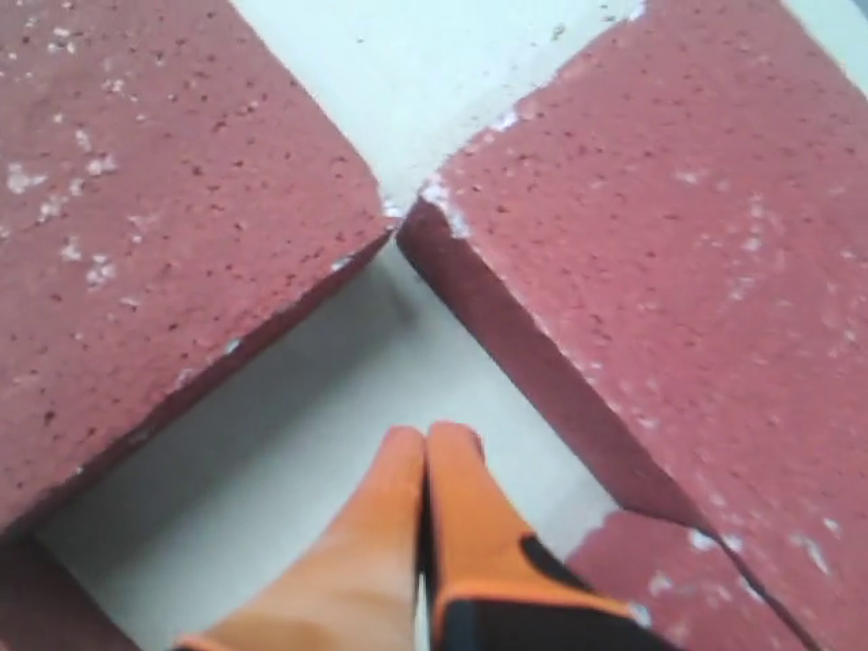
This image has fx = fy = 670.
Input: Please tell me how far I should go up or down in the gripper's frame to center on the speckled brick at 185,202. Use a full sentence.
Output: The TCP, moving up or down in the end effector's frame to center on the speckled brick at 185,202, needs to go 0.043 m up.
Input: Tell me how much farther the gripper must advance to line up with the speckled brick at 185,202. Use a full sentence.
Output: Projected onto the approach axis, the distance from the fingertips to the speckled brick at 185,202 comes to 0.031 m.
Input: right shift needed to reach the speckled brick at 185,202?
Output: no
